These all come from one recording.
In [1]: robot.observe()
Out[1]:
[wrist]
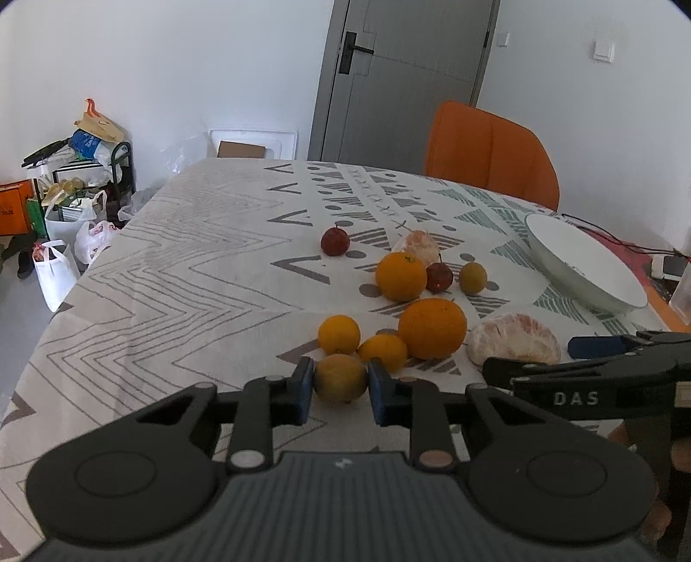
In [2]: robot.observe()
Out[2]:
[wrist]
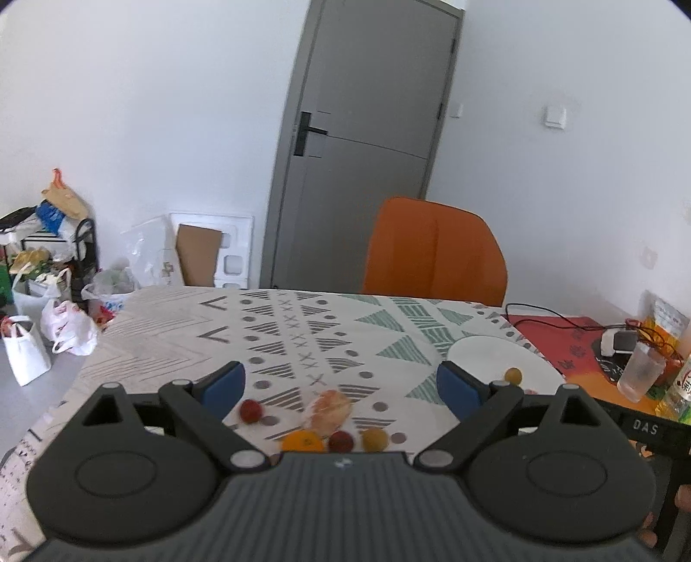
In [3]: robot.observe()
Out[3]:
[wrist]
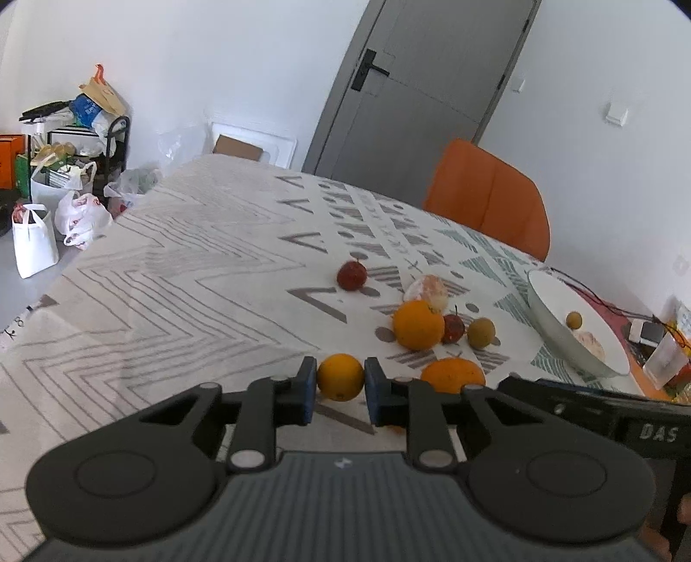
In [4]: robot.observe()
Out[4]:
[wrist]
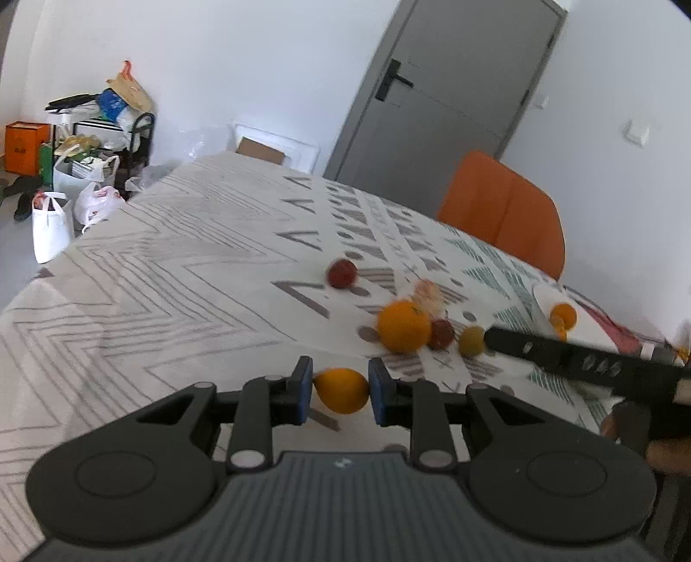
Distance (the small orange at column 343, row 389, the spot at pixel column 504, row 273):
415mm
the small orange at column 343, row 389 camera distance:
131mm
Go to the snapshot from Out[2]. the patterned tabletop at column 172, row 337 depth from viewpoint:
370mm
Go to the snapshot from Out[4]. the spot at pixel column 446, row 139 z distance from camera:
1535mm
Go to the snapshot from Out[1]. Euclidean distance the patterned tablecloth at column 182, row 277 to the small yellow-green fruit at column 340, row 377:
152mm
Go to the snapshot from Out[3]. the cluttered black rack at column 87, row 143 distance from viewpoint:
1085mm
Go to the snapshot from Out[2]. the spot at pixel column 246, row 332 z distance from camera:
418mm
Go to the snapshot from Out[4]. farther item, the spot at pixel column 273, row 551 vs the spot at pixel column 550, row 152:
the spot at pixel column 550, row 152
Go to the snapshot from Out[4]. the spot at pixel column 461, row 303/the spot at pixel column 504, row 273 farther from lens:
the spot at pixel column 504, row 273
